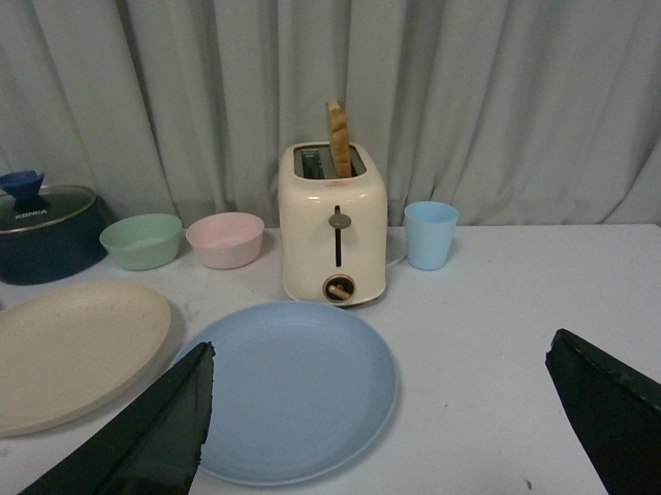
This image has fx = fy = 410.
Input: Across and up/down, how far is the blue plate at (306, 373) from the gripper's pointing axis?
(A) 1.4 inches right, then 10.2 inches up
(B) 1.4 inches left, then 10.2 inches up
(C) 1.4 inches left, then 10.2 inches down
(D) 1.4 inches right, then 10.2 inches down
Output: C
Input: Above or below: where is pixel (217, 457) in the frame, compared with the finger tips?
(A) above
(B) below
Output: B
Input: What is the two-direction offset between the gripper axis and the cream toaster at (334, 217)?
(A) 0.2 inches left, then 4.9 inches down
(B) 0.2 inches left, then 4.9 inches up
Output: A
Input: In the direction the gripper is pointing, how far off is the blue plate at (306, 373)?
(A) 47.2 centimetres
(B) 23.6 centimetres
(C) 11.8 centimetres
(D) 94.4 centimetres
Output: B
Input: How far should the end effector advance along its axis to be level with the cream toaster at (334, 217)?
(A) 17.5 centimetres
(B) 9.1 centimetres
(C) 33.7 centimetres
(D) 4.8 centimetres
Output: C
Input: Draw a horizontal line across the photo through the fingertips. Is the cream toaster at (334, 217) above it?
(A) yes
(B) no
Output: A
